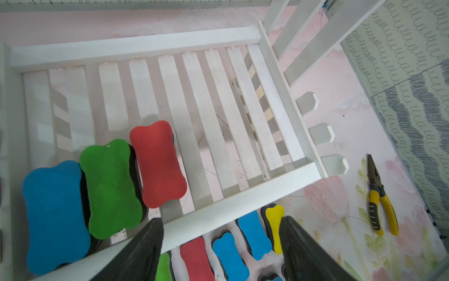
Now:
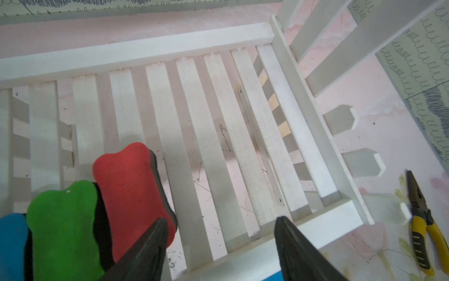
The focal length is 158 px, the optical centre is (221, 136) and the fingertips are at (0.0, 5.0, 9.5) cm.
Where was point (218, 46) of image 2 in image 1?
[216, 44]
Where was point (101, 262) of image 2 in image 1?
[136, 194]
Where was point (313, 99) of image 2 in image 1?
[289, 88]
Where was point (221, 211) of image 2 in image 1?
[219, 169]
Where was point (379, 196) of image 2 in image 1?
[331, 156]
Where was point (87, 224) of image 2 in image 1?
[124, 168]
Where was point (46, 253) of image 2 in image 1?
[97, 187]
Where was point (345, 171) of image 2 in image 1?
[310, 141]
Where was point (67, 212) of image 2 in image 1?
[109, 160]
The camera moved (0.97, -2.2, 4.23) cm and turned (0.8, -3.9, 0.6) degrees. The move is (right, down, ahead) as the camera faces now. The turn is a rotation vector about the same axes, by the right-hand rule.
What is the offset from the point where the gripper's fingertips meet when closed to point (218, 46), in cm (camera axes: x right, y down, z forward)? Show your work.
Same point in image 1: (216, 44)
Lens distortion: small
Without the rotation = (216, 44) rotated by (-0.8, 3.9, -0.6) degrees = (226, 47)
Parallax in x = 226 - 218 = 8 px, too small to triangulate
Depth ~ 16.5 cm
Right of the camera ~ -0.3 cm
Down from the camera ~ -8.8 cm
From the fingertips = (right, down, depth) - fingertips = (-0.3, -8.8, 16.5) - (0.0, 5.0, 9.5) = (-0.3, -13.8, 7.0) cm
Between the fingers? no
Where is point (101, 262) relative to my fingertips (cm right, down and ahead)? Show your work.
Same point in image 1: (136, 194)
Lens distortion: small
Without the rotation = (136, 194) rotated by (-0.8, 3.9, -0.6) degrees = (150, 195)
Parallax in y = 195 - 262 = -67 px
Pixels from centre = 195 - 136 = 59 px
Depth = (focal length * move down - pixels from centre * move ahead) / parallax = (158 * (-2.2) - 59 * 4.23) / (-67) = (-347.6 - 249.57) / (-67) = -597.17 / (-67) = 8.9 cm
Right of the camera ~ -6.8 cm
Down from the camera ~ 6.7 cm
From the fingertips = (right, down, depth) - fingertips = (-6.8, 6.7, 8.9) - (0.0, 5.0, 9.5) = (-6.8, 1.7, -0.6) cm
Between the fingers? no
